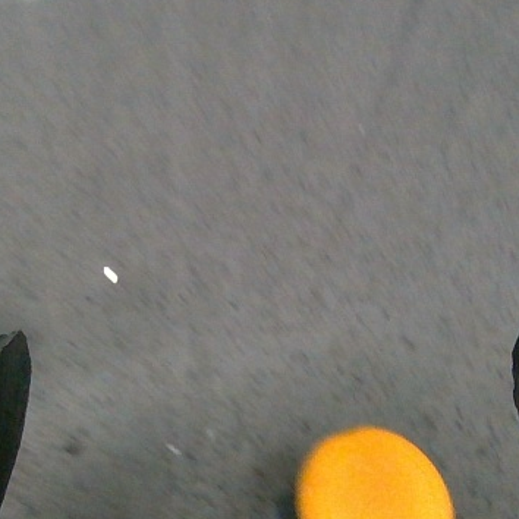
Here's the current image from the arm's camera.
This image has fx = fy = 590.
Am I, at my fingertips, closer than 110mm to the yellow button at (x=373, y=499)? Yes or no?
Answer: yes
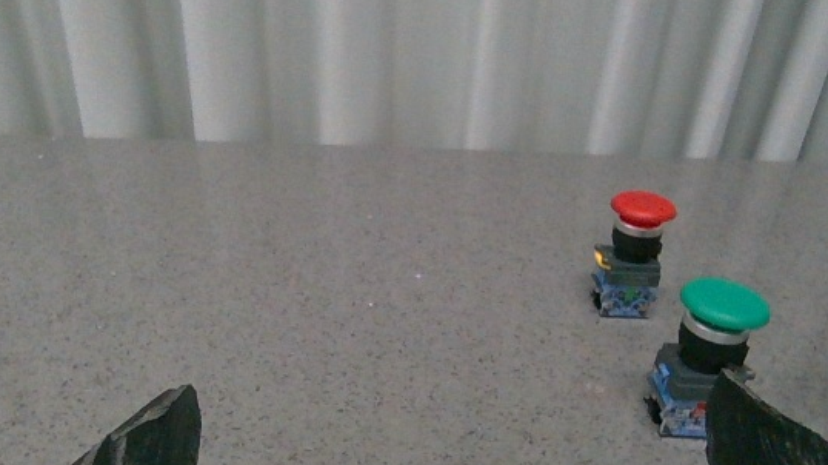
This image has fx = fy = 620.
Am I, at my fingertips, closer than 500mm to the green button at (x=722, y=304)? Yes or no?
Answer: yes
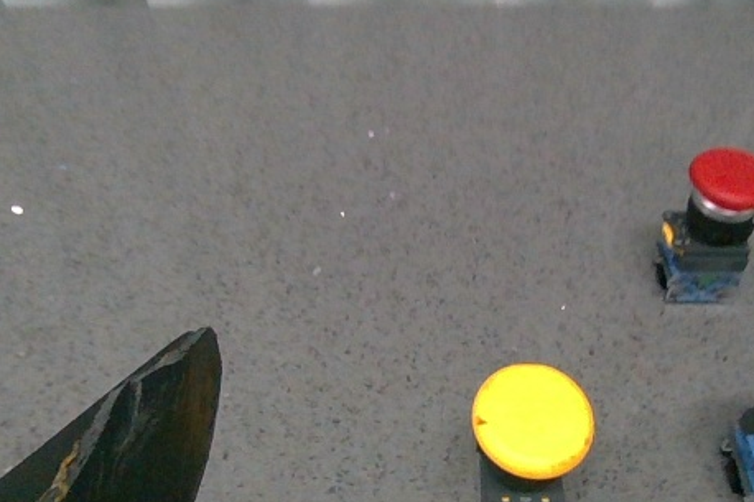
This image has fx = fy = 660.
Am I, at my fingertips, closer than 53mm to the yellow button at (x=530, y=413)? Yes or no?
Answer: no
